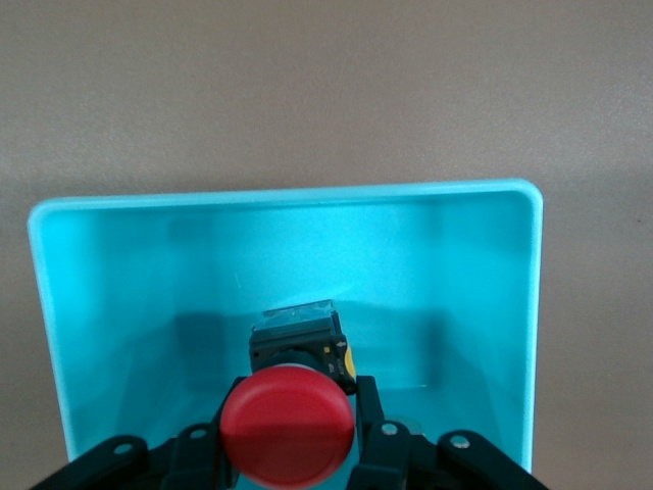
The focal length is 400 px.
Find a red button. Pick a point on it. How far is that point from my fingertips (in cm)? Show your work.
Where the fingertips would meet: pixel (304, 399), depth: about 16.4 cm
Red button: pixel (290, 423), depth: about 11.5 cm
Ahead = object depth - fingertip depth = 11.5 - 16.4 = -4.9 cm
Right of the fingertips: about -0.1 cm
Down from the fingertips: about -1.1 cm
Total distance = sqrt(ahead^2 + right^2 + down^2) = sqrt((-4.9)^2 + (-0.1)^2 + (-1.1)^2) = 5.0 cm
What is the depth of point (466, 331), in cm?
15.9
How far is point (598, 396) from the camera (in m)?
0.195
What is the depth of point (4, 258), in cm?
18.1
